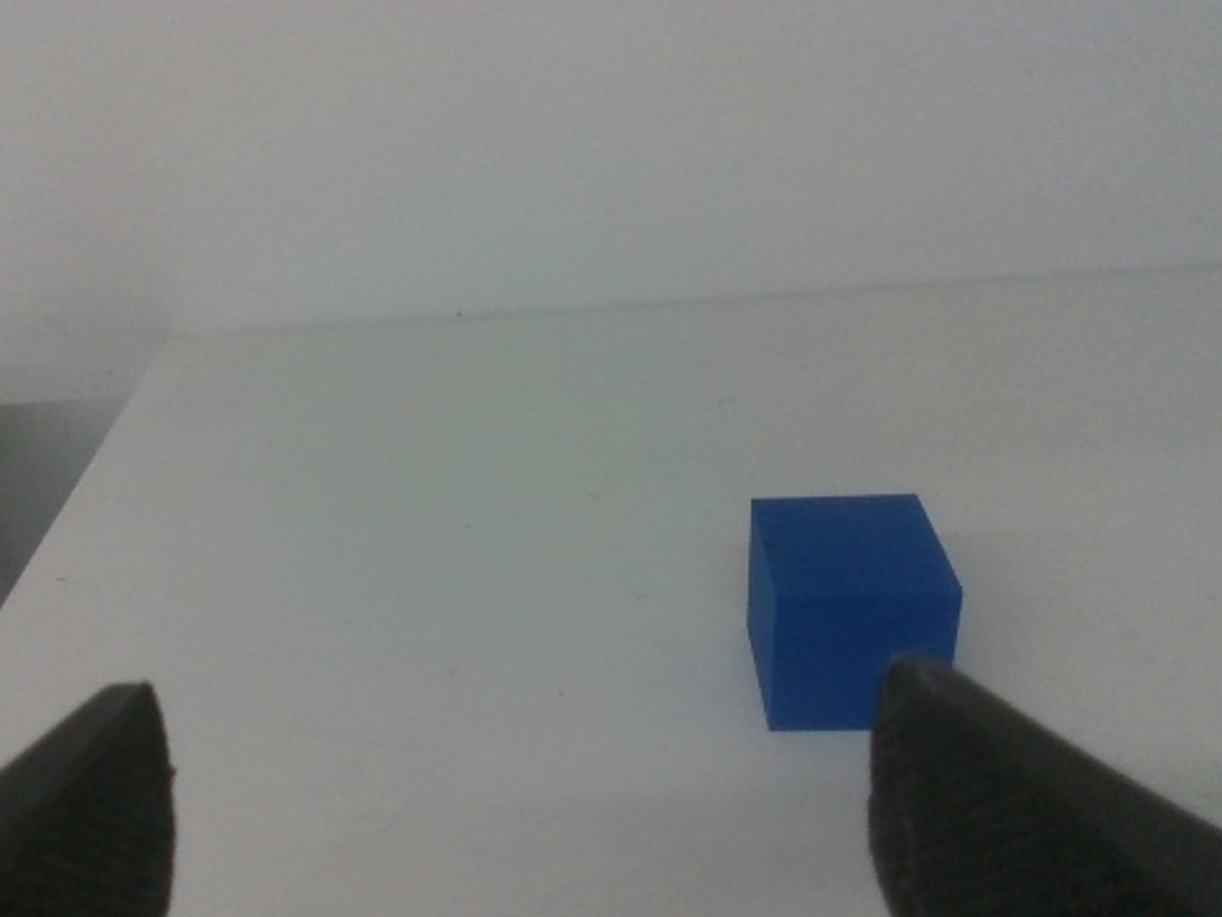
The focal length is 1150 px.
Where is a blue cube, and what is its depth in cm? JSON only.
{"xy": [854, 582], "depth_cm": 31.1}
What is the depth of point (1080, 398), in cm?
49.6
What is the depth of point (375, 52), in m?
0.566
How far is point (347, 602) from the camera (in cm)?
41.4
